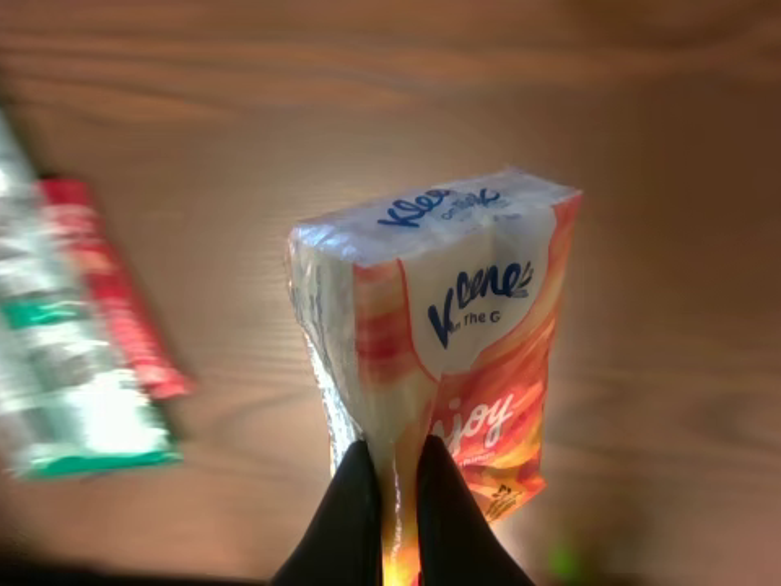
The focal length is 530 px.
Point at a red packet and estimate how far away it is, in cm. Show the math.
Position in the image: (75, 227)
Edge pixels: (54, 180), (167, 398)
Size in the image = sqrt((167 - 54)^2 + (398 - 180)^2) = 246 px
Physical size: about 15.8 cm
Distance = focal length * physical size / size in the image = 530 * 15.8 / 246 = 34.0 cm
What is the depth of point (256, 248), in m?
0.318
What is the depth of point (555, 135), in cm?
26.7
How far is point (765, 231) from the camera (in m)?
0.272
